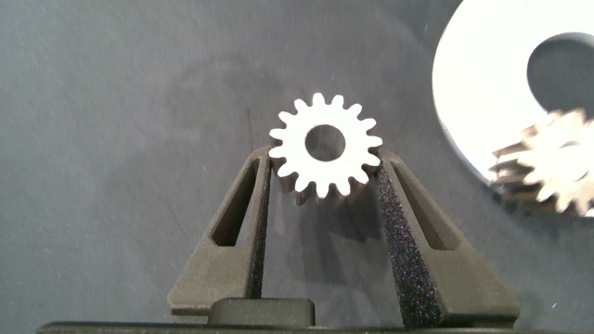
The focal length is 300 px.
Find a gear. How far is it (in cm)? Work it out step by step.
Position in the image: (335, 165)
Edge pixels: (311, 106), (343, 198)
Span in pixels = √((343 − 311)² + (198 − 106)²) = 97 px
Real span ≈ 3.6 cm
Distance from the camera = focal length × real span ÷ span in pixels = 300 × 3.6 ÷ 97 = 11.1 cm
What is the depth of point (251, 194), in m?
0.099
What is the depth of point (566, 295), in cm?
14.8
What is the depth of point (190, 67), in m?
0.178
